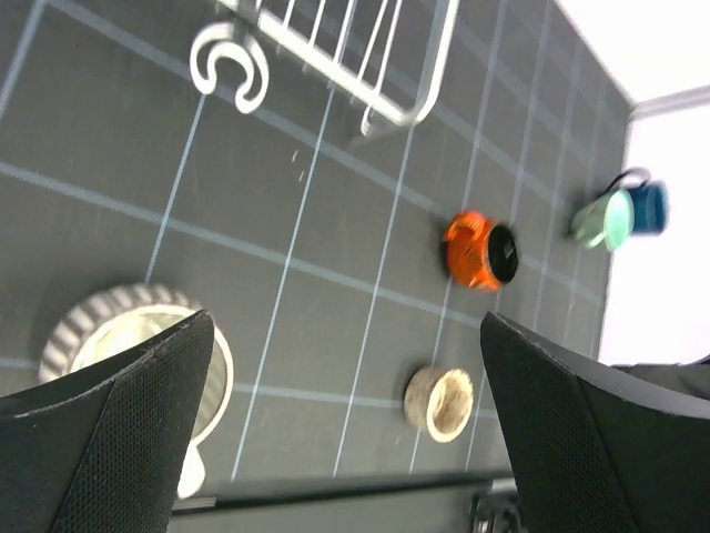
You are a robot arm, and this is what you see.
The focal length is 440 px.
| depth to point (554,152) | 65.7 cm |
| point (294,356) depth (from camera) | 37.7 cm |
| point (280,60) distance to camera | 35.8 cm |
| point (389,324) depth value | 44.8 cm |
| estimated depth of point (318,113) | 38.4 cm |
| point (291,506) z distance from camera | 37.6 cm |
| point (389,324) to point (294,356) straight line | 11.5 cm |
